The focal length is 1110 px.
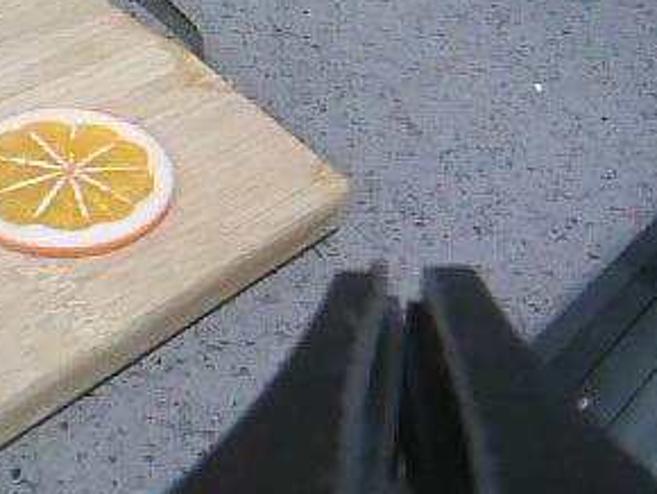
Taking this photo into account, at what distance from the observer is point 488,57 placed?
42.4cm

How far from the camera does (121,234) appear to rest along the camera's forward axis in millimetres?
309

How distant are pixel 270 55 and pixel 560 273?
0.134 metres

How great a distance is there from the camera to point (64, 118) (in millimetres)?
337

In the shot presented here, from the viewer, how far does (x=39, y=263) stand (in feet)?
0.998

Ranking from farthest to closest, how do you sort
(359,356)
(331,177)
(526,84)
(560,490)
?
(526,84), (331,177), (359,356), (560,490)

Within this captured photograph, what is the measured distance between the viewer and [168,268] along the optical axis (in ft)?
1.014

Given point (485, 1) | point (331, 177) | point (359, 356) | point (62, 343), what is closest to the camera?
point (359, 356)

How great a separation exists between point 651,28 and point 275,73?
0.559ft

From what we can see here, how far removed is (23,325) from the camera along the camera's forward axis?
29.1 centimetres

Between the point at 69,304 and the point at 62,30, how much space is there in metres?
0.115

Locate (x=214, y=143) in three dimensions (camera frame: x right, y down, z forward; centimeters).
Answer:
(-3.5, -3.2, 34.4)

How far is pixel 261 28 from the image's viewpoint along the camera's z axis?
0.415 metres

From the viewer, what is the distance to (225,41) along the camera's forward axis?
40.7 cm

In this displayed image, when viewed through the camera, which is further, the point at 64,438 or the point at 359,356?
the point at 64,438

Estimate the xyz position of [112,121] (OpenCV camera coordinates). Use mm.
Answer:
(-65, -38, 340)

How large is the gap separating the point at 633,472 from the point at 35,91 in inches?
11.71

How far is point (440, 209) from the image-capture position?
0.363 meters

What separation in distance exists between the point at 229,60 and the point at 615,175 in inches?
5.68

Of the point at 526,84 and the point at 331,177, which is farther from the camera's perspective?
the point at 526,84

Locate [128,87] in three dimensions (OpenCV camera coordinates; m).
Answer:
(-0.064, -0.051, 0.356)

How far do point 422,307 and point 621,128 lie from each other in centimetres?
31.0

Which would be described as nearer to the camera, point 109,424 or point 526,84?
point 109,424
